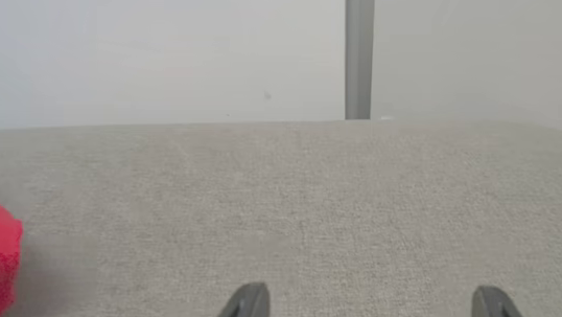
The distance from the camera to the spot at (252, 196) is 0.336 meters.
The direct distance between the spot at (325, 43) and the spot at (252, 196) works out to 0.345 meters.
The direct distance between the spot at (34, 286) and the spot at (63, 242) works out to 0.035 meters.
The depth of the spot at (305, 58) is 0.642 meters.
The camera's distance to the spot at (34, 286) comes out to 0.271 meters.
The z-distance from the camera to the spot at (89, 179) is 0.366 meters.
